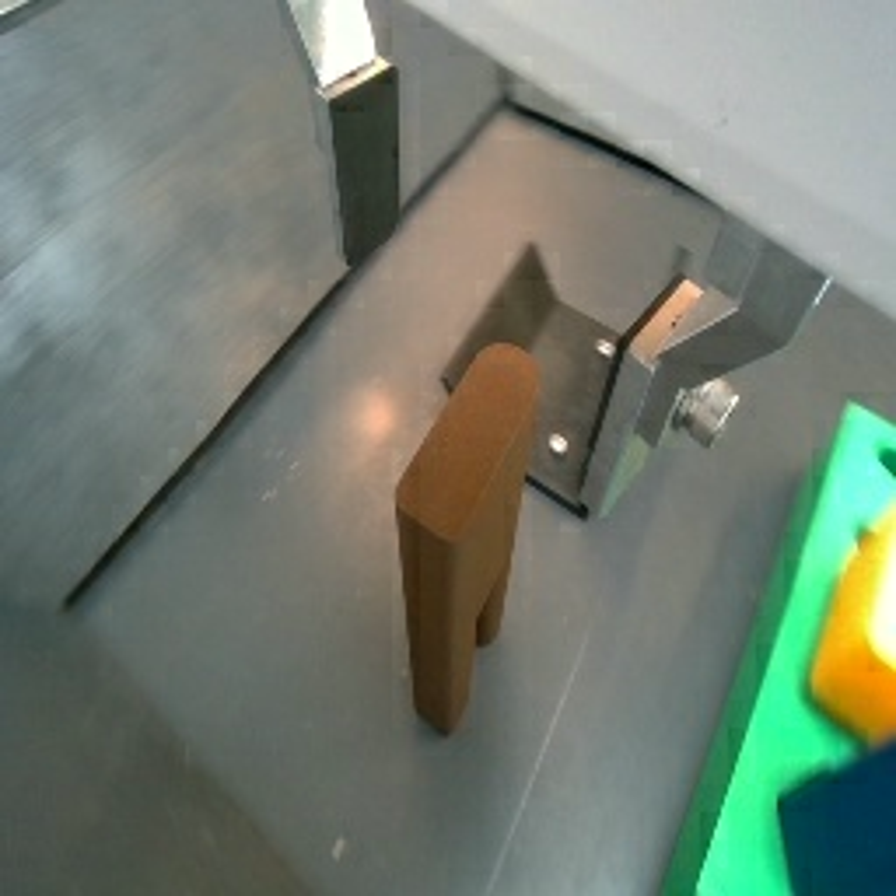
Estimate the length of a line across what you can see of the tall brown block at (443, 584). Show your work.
Actual size ~ 15.0 cm
Opposite edges: (421, 714), (484, 352)
Size in the image = sqrt((484 - 421)**2 + (714 - 352)**2) = 367 px
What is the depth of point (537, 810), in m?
0.264
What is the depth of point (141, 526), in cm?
33.6
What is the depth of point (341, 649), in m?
0.300
